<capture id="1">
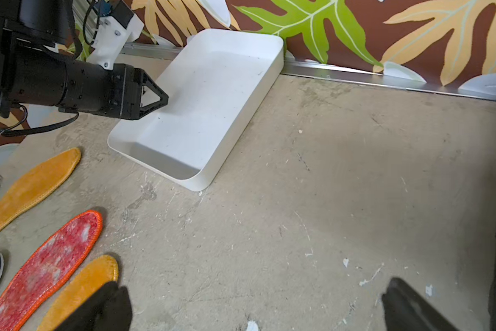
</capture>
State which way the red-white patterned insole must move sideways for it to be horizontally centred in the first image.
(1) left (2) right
(2)
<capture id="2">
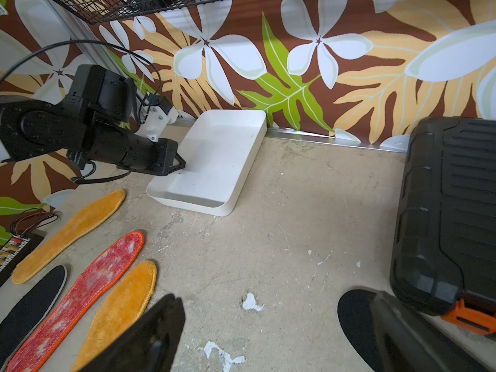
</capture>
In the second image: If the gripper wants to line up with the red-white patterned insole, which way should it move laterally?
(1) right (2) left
(2)
